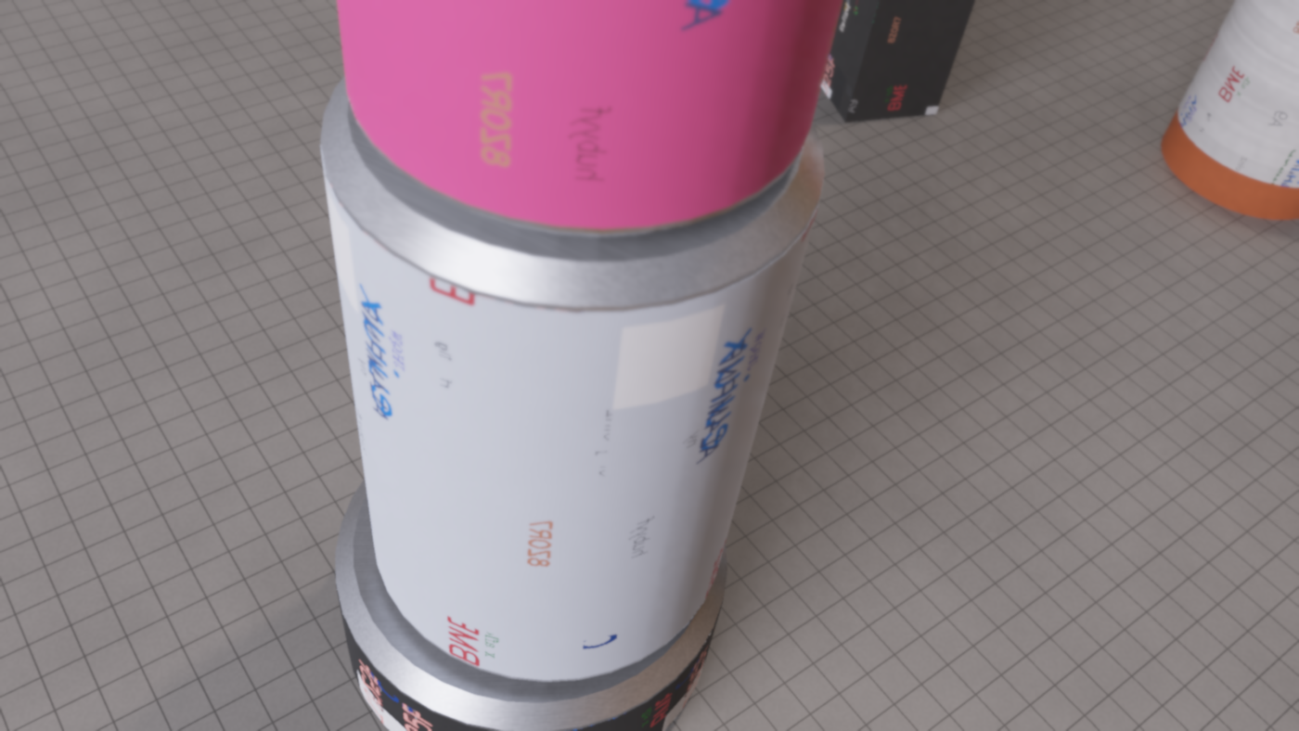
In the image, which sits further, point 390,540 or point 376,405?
point 390,540

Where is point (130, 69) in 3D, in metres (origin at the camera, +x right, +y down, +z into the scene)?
(-0.183, -0.105, 0.399)

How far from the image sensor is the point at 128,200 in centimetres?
35.4

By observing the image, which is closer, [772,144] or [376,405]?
[772,144]

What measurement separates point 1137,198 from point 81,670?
0.365 metres

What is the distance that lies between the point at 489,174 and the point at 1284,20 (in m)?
0.335

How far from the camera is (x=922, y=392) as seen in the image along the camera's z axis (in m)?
0.334

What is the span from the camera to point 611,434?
0.536 ft

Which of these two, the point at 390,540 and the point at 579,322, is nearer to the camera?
the point at 579,322

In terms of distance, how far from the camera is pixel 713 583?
0.797ft

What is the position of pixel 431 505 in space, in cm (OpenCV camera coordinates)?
(-3.5, 2.3, 18.4)

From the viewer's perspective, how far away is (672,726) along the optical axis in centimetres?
25.6

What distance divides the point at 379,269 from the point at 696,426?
2.05 inches

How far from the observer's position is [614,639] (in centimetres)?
21.1

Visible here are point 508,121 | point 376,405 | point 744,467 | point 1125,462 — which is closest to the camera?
point 508,121

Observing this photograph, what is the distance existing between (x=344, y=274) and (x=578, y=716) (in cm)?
10.4

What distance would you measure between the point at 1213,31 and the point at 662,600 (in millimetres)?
427

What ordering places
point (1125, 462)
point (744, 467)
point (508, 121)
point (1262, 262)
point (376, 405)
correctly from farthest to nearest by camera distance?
point (1262, 262) → point (1125, 462) → point (744, 467) → point (376, 405) → point (508, 121)

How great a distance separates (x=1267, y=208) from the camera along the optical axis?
0.407 m

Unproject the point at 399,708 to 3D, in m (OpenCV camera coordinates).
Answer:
(-0.051, 0.070, 0.230)

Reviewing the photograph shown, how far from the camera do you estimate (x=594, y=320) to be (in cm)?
14.5

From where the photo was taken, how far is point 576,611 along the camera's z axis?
0.654 feet
